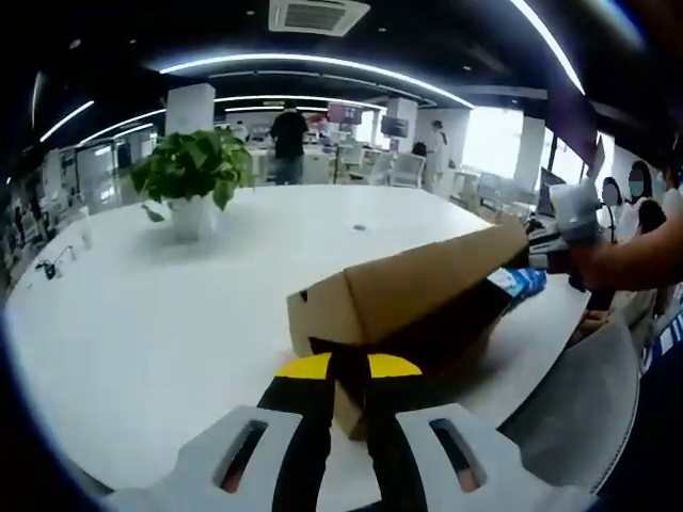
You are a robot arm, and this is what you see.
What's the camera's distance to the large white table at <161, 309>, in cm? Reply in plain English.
Estimated at 28.7 cm.
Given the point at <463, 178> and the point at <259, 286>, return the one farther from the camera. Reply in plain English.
Probably the point at <463, 178>.
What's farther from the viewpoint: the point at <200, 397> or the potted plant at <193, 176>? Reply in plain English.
The potted plant at <193, 176> is farther.
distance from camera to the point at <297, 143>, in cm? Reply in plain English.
Its depth is about 254.4 cm.
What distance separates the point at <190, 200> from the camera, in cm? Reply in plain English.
About 43.9 cm from the camera.
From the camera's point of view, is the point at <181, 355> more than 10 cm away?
Yep
